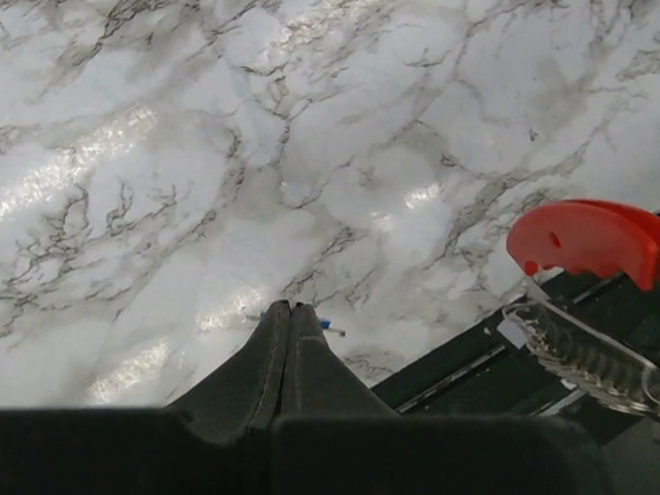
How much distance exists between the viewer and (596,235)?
17.5cm

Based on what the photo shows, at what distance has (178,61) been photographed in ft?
1.118

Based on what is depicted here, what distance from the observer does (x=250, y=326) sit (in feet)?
1.255

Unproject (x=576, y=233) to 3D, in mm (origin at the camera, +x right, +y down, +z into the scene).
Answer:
(83, -5, 184)

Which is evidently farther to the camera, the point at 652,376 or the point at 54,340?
the point at 54,340

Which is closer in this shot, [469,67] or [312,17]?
[312,17]

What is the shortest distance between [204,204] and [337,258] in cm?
10.0

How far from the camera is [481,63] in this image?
386 millimetres

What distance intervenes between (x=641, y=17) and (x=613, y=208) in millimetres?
321

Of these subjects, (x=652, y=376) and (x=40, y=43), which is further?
(x=40, y=43)

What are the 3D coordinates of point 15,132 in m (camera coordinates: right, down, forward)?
(-0.194, -0.071, 0.327)

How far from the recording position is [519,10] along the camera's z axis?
0.385 m

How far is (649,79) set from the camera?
0.418 m

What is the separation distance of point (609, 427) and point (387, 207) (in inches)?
10.98

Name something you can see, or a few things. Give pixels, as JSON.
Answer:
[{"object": "key", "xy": [327, 327]}, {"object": "keyring", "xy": [594, 240]}]

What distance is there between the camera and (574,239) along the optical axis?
18.6 cm

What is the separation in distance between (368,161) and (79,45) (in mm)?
199

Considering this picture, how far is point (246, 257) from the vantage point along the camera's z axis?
1.223ft
